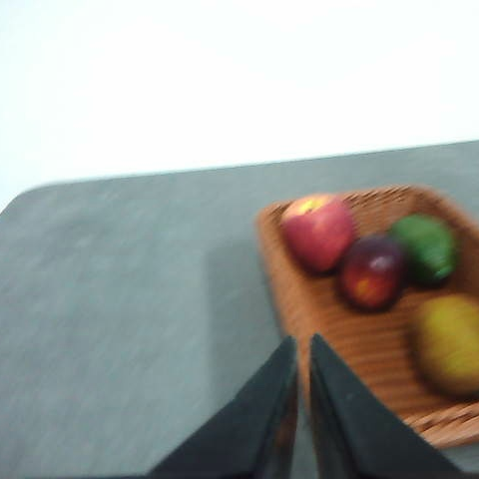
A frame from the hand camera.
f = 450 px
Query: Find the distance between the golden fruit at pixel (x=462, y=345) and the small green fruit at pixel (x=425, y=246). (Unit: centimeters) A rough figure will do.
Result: 12 cm
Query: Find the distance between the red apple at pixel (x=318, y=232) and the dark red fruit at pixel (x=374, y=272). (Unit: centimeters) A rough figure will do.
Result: 7 cm
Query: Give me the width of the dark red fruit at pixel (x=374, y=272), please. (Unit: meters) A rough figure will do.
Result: 0.05 m
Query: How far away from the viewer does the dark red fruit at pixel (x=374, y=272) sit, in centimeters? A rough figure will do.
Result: 36 cm
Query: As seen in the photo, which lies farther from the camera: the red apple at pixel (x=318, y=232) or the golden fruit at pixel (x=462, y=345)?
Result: The red apple
